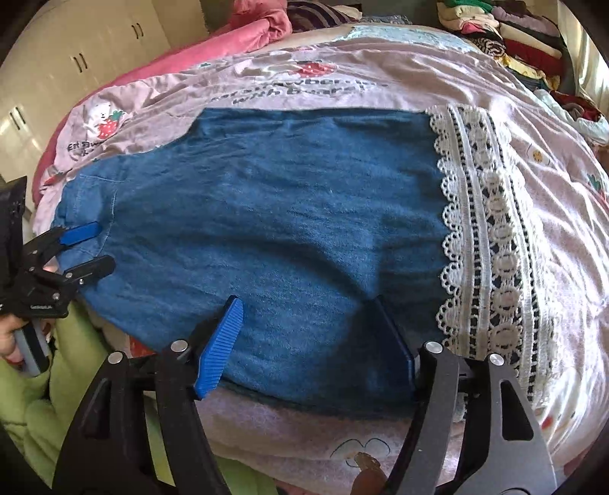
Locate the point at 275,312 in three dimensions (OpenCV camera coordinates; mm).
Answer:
(-14, 34, 113)

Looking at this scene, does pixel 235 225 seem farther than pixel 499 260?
Yes

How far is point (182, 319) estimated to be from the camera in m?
0.120

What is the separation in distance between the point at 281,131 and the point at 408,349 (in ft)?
0.599

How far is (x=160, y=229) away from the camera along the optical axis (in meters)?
0.159

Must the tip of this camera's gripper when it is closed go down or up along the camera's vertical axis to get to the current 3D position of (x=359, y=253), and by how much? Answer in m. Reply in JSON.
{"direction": "up", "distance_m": 0.032}

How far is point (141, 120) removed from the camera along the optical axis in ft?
1.265

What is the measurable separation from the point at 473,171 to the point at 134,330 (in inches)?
10.01

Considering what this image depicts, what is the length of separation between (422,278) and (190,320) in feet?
0.415

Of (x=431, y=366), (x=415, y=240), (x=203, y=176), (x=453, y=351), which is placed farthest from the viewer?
(x=203, y=176)

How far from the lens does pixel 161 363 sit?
6.2 cm

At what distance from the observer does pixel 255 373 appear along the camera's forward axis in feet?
0.335

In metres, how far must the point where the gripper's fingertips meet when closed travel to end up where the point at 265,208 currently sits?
0.064

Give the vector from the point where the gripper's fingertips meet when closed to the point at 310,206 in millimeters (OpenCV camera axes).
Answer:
(3, -58, 6)

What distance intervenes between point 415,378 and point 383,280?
53 mm

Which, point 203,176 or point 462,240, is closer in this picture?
point 462,240

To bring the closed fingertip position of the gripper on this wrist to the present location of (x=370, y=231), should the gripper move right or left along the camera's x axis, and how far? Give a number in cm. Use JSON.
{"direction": "right", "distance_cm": 3.4}

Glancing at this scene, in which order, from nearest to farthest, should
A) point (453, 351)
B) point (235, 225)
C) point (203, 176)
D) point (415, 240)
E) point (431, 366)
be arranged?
point (431, 366)
point (453, 351)
point (415, 240)
point (235, 225)
point (203, 176)

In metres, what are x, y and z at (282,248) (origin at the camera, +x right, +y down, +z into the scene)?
(-0.011, 0.003, 0.128)

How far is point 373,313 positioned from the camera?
10.3cm

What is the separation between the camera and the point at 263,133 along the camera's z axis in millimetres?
188

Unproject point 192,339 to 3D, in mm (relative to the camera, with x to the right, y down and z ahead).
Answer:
(-42, 37, 77)

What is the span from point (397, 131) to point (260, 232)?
124mm

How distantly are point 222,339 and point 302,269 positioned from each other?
0.054 metres

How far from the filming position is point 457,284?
9.6cm

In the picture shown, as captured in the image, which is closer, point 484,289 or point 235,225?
point 484,289

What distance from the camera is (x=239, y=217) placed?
143mm
